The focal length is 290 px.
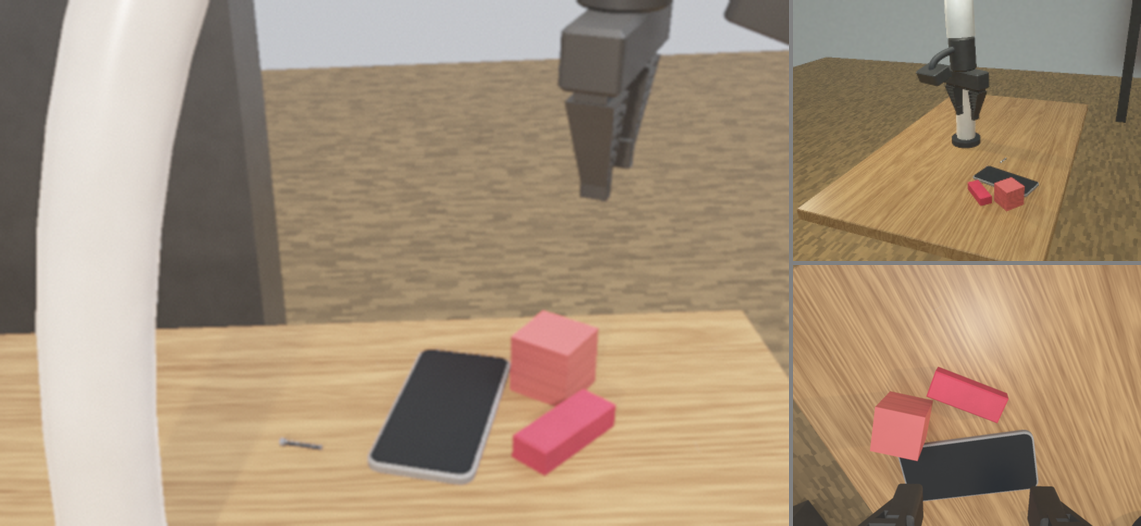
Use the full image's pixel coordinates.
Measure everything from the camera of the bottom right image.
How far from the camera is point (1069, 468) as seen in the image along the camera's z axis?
337mm

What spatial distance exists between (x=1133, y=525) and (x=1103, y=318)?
25.3 cm

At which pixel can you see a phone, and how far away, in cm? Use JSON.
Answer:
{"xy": [974, 466], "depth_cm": 33.2}

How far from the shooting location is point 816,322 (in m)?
0.30

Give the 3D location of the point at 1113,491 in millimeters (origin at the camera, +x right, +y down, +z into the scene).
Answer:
(173, 113, 344)

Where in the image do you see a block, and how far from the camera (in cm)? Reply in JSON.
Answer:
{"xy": [967, 395], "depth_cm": 29.2}

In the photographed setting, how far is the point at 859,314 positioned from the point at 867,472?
0.18 meters

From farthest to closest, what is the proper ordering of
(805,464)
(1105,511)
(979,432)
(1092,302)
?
1. (805,464)
2. (1105,511)
3. (979,432)
4. (1092,302)

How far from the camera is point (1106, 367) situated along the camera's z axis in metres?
0.30

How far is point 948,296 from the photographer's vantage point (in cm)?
28.3

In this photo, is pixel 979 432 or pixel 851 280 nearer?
pixel 851 280

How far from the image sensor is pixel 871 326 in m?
0.29

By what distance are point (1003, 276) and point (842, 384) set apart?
20.1 cm

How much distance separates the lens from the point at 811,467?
1360 millimetres

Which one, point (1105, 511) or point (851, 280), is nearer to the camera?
point (851, 280)

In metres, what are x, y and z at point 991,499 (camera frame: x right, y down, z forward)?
(0.030, 0.126, 0.355)

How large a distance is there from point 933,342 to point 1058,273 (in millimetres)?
136

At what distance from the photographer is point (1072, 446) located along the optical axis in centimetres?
32.8

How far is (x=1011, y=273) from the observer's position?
27.4 cm

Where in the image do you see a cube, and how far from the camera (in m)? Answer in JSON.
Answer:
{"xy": [900, 425], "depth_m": 0.277}
